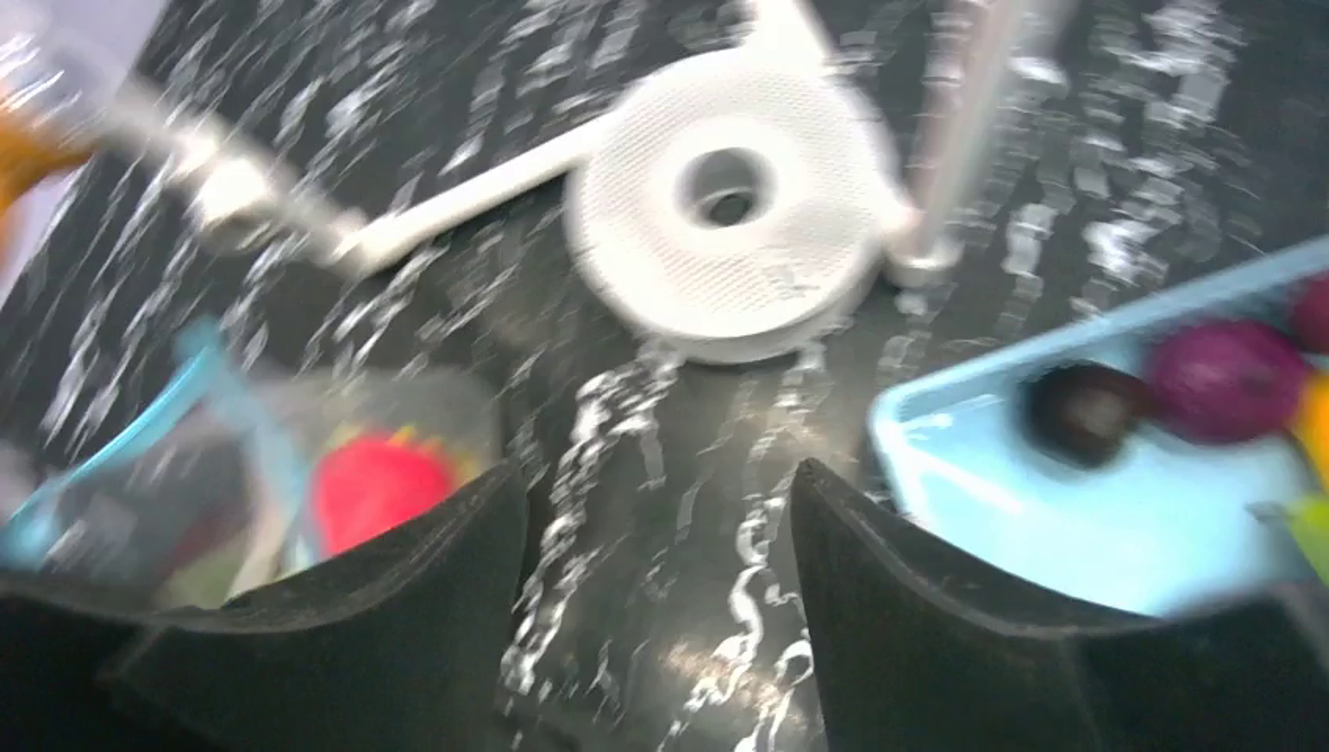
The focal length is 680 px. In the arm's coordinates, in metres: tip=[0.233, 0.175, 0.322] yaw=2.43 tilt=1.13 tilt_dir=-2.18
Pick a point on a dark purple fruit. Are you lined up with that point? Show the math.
Dark purple fruit: at (1086, 400)
Going straight down, the gripper lands at: (763, 524)
Error right in the picture ≈ 0.183 m
Error up in the picture ≈ 0.060 m
Picture right, in the arm's axes = (cos(yaw), sin(yaw)) = (cos(2.43), sin(2.43)) = (-0.757, 0.653)
Picture up, in the arm's axes = (-sin(yaw), cos(yaw)) = (-0.653, -0.757)
Move = error right × picture right + error up × picture up = 0.183 × (-0.757, 0.653) + 0.060 × (-0.653, -0.757) = (-0.178, 0.074) m
Goal = tip + move = (0.233, 0.175) + (-0.178, 0.074) = (0.055, 0.249) m
Distance to move = √((-0.178)² + 0.074²) = 0.193 m
Lined up (within 0.02 m)? 0.193 ≥ 0.02, so no
